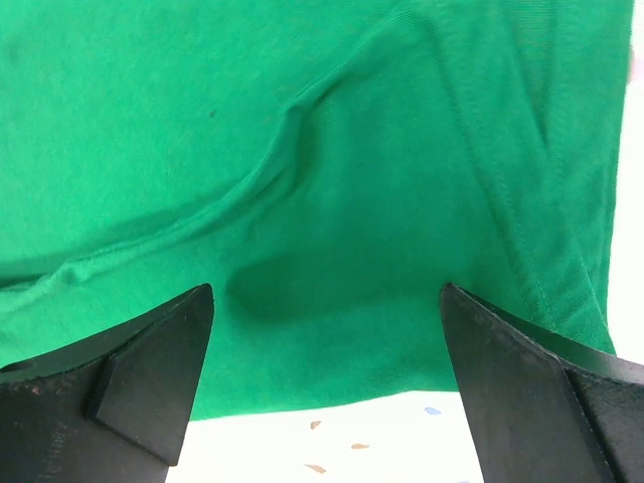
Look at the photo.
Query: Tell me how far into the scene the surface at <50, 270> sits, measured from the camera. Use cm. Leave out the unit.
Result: 17.7
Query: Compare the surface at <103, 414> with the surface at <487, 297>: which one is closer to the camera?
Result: surface at <103, 414>
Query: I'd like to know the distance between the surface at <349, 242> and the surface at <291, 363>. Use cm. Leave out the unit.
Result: 6.2
